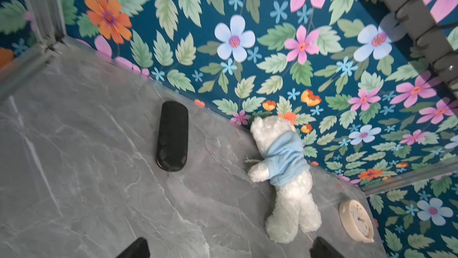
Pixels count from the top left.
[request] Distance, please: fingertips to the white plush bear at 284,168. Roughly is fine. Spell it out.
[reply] Thirty-five centimetres
